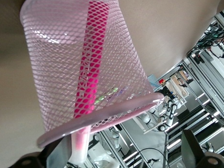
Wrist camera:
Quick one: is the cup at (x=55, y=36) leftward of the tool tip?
yes
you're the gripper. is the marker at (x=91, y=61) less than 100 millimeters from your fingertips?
yes
